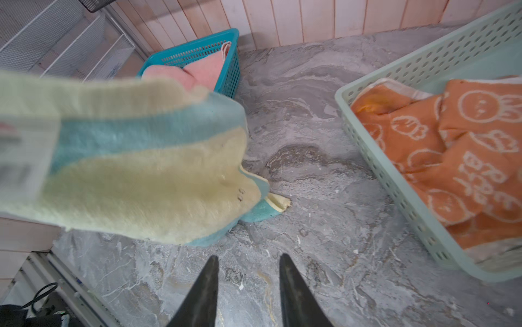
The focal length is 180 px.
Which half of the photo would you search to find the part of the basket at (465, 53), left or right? Right
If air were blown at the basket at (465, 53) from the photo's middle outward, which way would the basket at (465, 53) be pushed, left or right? Right
